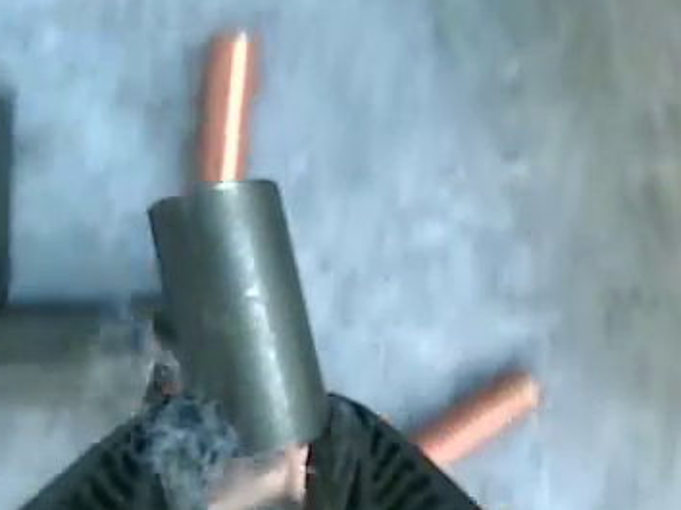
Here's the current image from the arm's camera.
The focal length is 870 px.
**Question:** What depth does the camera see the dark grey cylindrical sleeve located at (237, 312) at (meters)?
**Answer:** Around 0.097 meters

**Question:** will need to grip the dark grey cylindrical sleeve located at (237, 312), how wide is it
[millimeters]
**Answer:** Around 15 millimeters

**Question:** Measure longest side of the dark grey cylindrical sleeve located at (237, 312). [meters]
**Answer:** Around 0.031 meters

